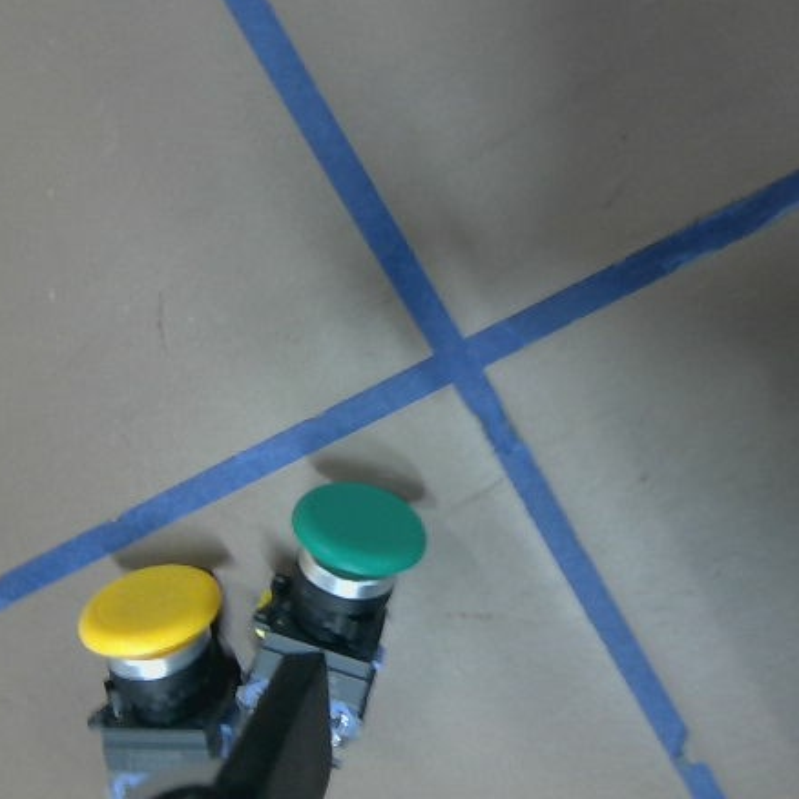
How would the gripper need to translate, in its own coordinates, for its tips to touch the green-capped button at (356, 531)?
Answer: 2.2 in left, then 0.1 in up, then 3.0 in forward
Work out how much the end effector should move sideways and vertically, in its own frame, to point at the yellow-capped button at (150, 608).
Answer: 4.6 in left, then 0.8 in down
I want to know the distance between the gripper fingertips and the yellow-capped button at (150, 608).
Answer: 5.7 in
